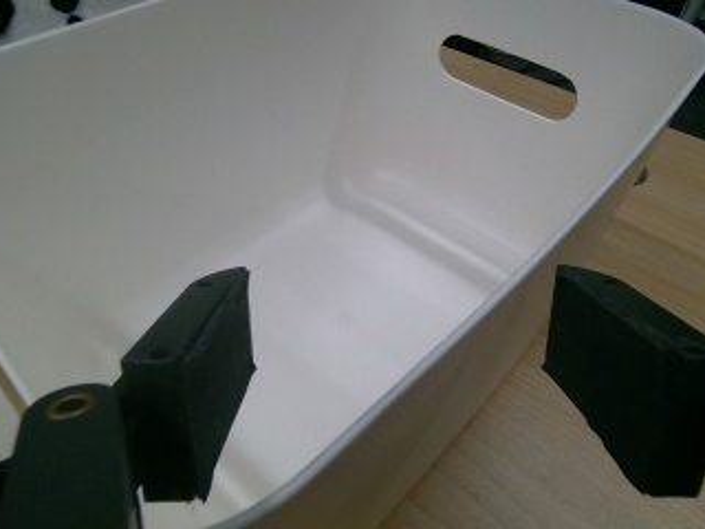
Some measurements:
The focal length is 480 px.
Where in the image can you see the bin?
x=168, y=166
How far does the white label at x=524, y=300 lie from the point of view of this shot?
I don't see the white label anywhere in the frame.
